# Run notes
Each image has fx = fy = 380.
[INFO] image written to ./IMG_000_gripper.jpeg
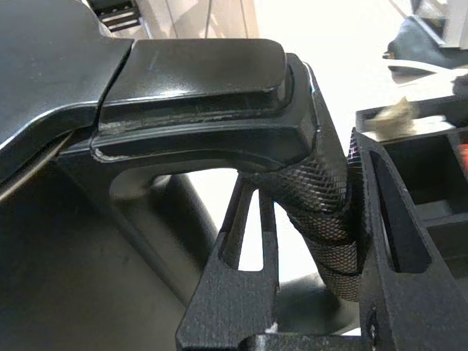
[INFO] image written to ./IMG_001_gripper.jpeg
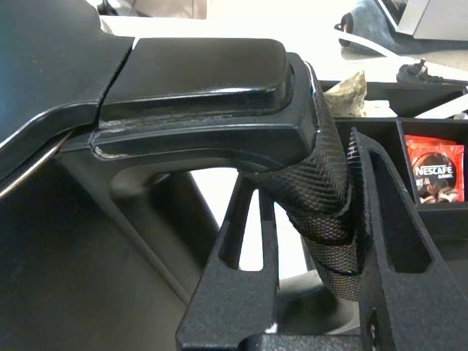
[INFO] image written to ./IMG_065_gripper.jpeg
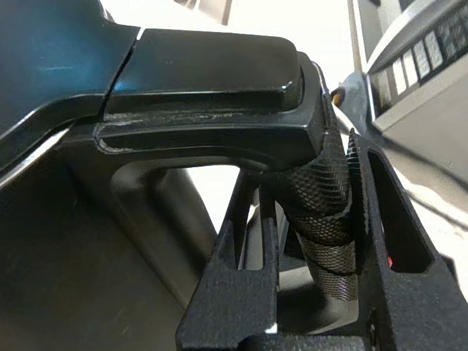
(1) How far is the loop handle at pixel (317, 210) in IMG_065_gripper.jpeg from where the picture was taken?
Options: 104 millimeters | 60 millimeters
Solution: 104 millimeters
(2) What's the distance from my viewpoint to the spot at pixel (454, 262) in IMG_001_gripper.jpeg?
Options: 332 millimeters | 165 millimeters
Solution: 332 millimeters
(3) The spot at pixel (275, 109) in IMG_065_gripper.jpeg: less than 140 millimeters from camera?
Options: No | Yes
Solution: Yes
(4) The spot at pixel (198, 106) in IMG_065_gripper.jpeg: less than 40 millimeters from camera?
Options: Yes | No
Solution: No
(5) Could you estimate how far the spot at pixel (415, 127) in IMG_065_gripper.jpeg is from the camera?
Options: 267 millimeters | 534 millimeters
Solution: 534 millimeters
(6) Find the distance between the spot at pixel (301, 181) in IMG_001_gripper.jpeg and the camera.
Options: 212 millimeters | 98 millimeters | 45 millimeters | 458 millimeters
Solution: 98 millimeters
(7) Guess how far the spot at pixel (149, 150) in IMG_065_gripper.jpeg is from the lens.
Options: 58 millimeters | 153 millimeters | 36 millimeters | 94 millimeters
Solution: 94 millimeters
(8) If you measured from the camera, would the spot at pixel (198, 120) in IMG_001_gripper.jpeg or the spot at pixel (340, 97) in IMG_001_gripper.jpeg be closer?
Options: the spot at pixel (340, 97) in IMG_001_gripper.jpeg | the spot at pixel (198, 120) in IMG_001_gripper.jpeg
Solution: the spot at pixel (198, 120) in IMG_001_gripper.jpeg
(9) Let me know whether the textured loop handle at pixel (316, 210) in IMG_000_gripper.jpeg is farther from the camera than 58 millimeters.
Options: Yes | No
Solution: Yes
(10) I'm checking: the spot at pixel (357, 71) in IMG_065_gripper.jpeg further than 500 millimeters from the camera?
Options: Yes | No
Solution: Yes
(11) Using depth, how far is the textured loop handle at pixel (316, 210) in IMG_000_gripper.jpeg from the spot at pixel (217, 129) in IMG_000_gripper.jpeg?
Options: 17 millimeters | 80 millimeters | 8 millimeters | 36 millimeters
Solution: 36 millimeters
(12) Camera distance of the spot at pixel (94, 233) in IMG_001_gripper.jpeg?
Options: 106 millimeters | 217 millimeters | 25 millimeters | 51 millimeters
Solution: 106 millimeters
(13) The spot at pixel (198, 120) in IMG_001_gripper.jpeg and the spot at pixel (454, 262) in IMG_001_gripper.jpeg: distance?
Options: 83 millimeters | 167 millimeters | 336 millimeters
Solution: 336 millimeters
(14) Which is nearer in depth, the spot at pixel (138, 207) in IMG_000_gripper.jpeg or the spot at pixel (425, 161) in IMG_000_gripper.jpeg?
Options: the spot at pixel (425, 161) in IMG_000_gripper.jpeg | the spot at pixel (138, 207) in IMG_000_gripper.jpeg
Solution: the spot at pixel (138, 207) in IMG_000_gripper.jpeg
